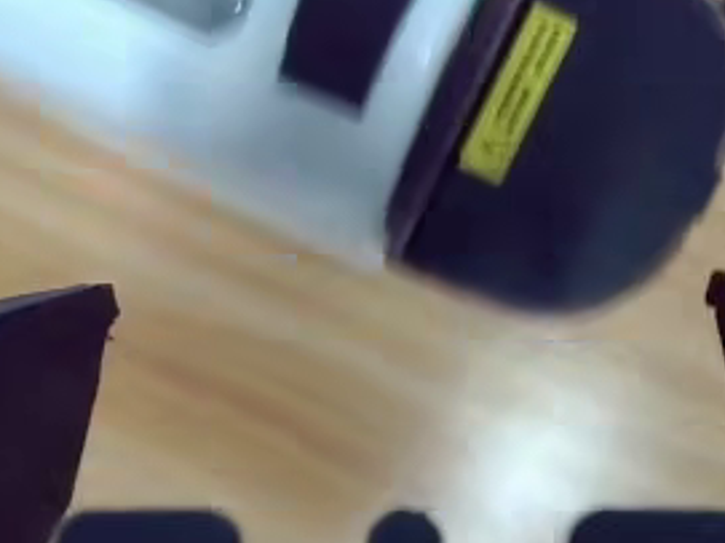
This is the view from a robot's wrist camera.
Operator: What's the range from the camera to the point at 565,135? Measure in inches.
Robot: around 8.2 in
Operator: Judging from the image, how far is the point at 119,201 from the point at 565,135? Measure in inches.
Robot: around 9.9 in
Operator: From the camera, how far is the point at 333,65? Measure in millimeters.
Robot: around 164 mm
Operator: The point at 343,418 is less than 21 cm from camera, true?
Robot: no
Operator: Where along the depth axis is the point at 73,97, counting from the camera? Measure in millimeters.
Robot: around 201 mm
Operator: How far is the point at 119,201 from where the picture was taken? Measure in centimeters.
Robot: around 39.3 cm
